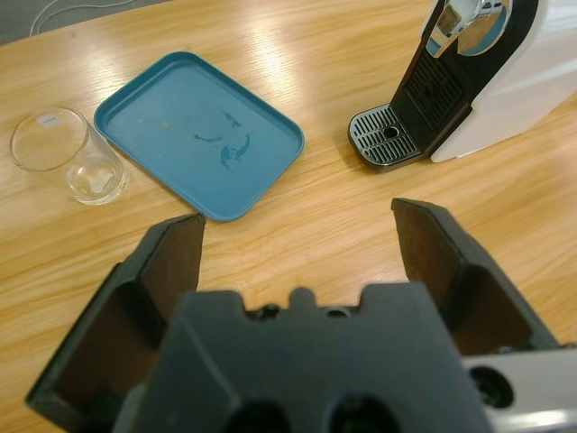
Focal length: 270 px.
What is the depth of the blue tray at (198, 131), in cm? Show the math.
True span ≈ 17.2 cm
Opposite edges: (159, 180), (237, 82)
Span in the image = √((237 − 159)² + (180 − 82)²) = 125 px
Depth = focal length × true span / span in the image = 270 × 17.2 / 125 = 37.2 cm
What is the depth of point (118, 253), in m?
0.30
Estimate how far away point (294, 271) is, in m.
0.31
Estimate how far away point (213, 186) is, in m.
0.33
